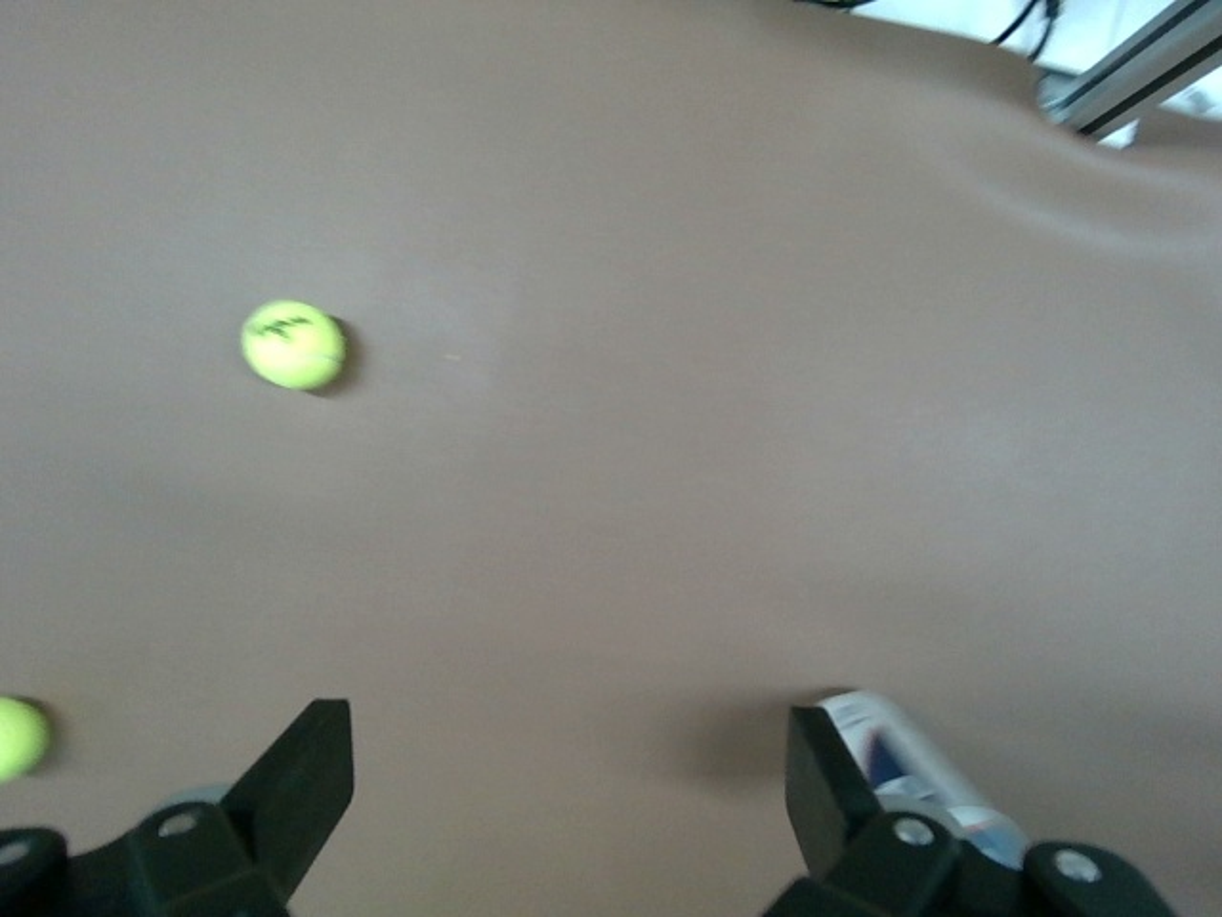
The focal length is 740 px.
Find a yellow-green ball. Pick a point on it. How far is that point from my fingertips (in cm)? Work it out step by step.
Where the fingertips would meet: at (570, 746), depth ≈ 16.4 cm
Yellow-green ball: at (291, 339), depth ≈ 57.2 cm
Ahead = object depth - fingertip depth = 57.2 - 16.4 = 40.8 cm
Right of the fingertips ≈ -24.3 cm
Down from the fingertips ≈ -16.1 cm
Straight-line distance = √(ahead² + right² + down²) = √(40.8² + (-24.3)² + (-16.1)²) = 50.1 cm
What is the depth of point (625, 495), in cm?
62.5
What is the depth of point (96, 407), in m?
0.632
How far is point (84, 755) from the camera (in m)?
0.646
